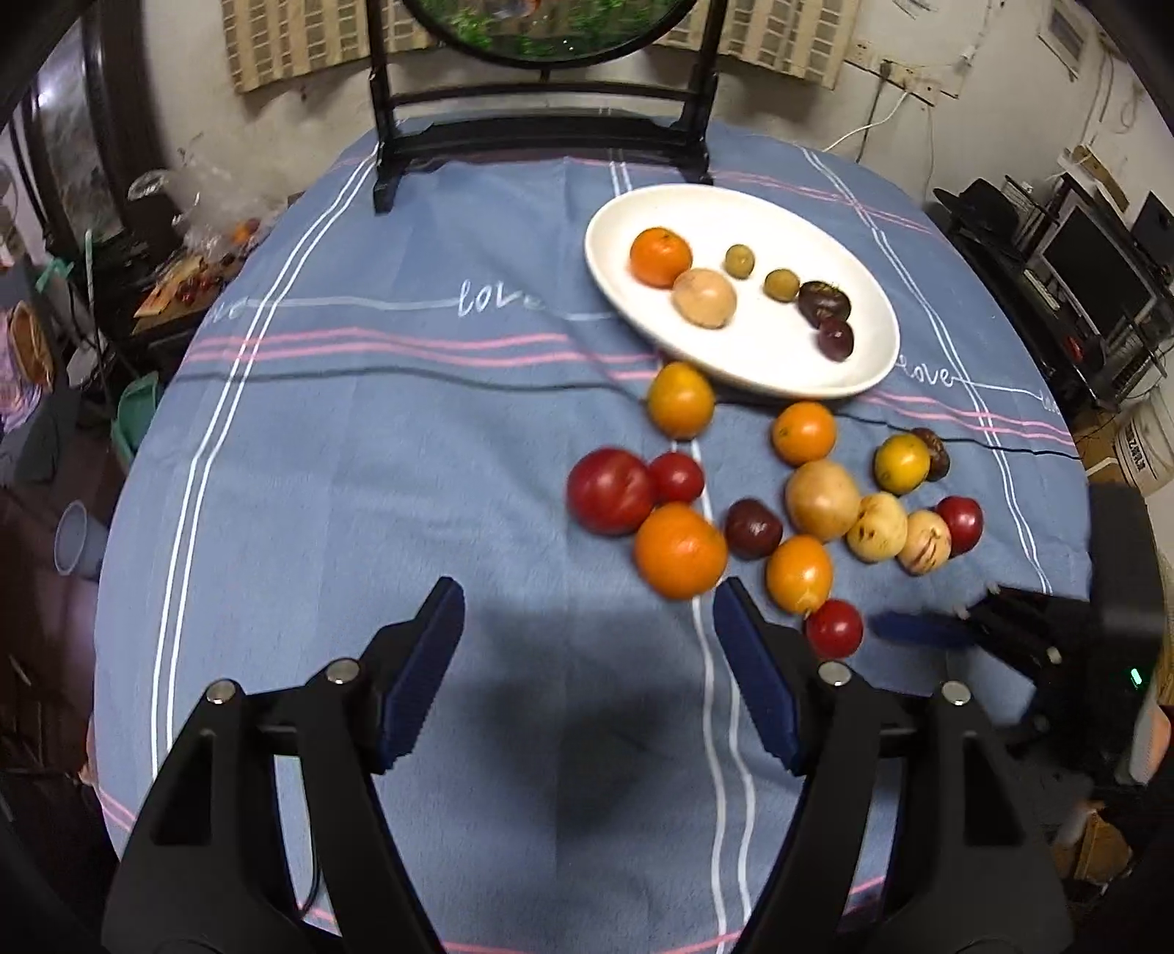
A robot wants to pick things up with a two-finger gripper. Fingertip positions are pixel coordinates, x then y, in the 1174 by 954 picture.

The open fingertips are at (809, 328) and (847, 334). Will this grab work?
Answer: Yes

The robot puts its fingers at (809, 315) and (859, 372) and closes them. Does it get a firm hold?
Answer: No

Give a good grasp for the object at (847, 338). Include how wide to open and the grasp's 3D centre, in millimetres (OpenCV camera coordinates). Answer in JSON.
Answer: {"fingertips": [[798, 337], [866, 346]], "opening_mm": 65, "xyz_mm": [182, -91, 288]}

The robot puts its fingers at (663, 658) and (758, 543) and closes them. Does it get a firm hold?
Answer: No

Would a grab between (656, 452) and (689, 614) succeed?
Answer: Yes

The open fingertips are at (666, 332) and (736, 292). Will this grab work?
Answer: Yes

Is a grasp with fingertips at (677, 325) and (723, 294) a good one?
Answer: Yes

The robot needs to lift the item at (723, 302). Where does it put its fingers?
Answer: [[652, 297], [748, 320]]

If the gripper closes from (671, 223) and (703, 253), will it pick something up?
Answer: No

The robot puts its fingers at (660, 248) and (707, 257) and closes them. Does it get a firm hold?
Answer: No

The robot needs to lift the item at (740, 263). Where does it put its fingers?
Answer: [[713, 263], [758, 275]]

